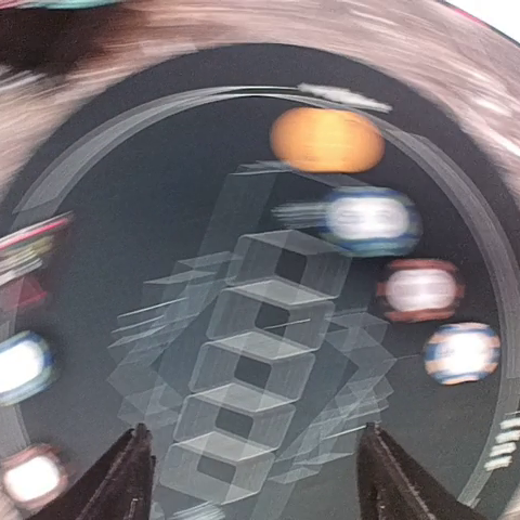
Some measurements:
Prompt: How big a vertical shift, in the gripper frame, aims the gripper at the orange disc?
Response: Shift 2.2 in up to line up.

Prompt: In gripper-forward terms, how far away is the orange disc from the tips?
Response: Looks like 7.8 in.

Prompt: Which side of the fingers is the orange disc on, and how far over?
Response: Estimate: 1.6 in right.

